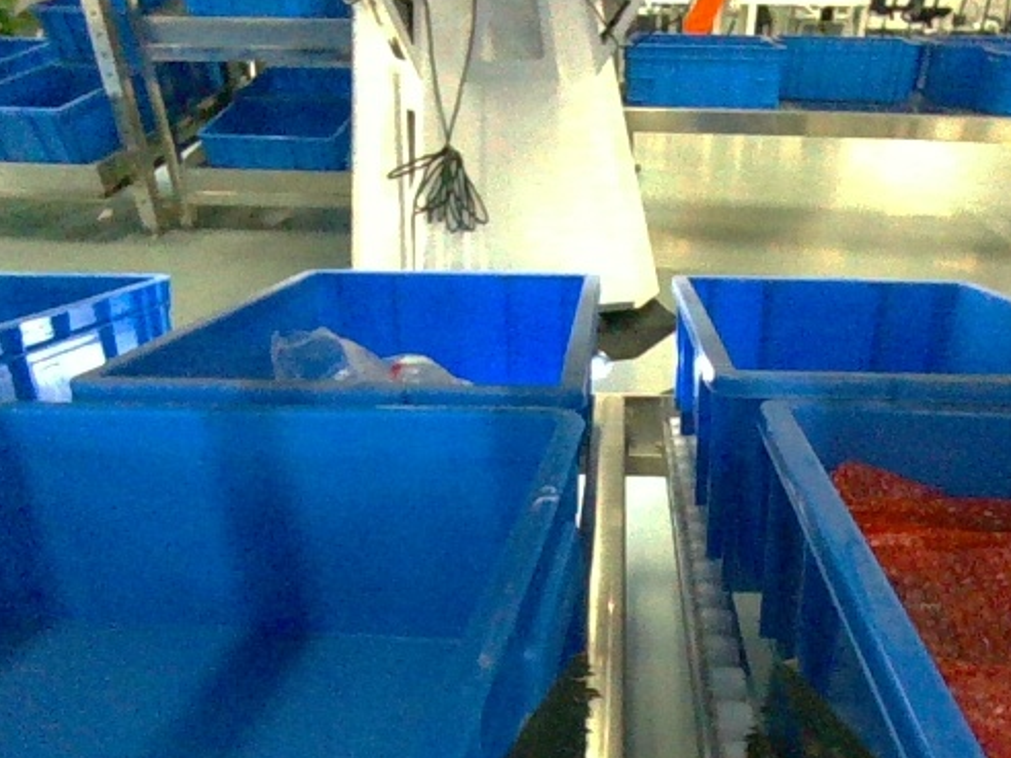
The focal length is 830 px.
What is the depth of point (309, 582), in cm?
55.7
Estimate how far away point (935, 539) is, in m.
0.490
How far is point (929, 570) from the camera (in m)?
0.465
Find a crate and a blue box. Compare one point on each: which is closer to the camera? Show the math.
Crate: pixel (516, 333), depth: about 101.0 cm
Blue box: pixel (1, 337), depth: about 74.7 cm
Compare the depths: 74.7 < 101.0
Answer: blue box
